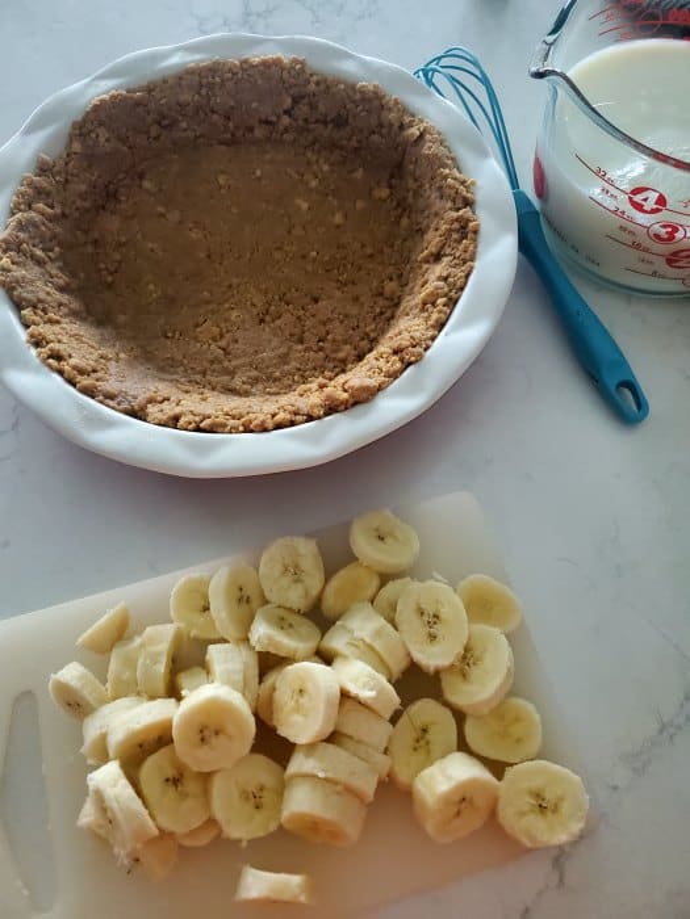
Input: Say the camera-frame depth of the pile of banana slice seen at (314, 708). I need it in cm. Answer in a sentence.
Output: The pile of banana slice seen at (314, 708) has a depth from the camera of 56.2 cm.
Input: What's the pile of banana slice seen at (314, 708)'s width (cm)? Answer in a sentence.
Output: In reality, the pile of banana slice seen at (314, 708) is 20.0 cm wide.
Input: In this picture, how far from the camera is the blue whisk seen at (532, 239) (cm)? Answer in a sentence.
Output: The scene depth at the blue whisk seen at (532, 239) is 70.0 cm.
